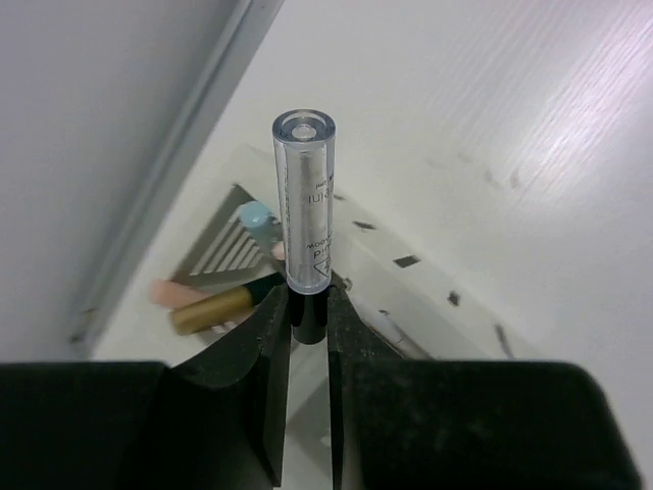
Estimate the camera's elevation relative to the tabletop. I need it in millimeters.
297 millimetres
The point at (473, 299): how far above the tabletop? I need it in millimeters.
0 millimetres
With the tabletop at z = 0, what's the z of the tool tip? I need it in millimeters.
157 millimetres
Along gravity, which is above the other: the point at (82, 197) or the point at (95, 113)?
The point at (95, 113)
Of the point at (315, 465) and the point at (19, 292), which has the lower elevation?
The point at (19, 292)
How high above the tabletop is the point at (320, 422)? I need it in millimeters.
109 millimetres
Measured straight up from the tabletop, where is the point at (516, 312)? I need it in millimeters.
0 millimetres
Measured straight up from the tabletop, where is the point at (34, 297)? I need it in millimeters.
22 millimetres
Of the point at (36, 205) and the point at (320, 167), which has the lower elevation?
The point at (36, 205)
